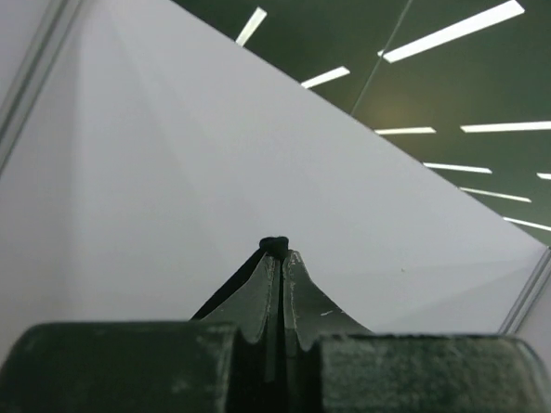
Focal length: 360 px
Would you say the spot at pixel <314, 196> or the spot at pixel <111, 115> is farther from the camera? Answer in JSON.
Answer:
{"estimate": "spot at pixel <314, 196>"}
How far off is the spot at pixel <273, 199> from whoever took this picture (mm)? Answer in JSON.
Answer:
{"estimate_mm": 714}
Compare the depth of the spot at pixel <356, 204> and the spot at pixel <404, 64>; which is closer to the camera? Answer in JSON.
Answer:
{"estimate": "spot at pixel <356, 204>"}
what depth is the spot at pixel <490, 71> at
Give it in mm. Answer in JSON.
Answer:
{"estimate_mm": 2339}
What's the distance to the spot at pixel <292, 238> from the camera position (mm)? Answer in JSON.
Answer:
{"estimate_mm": 739}
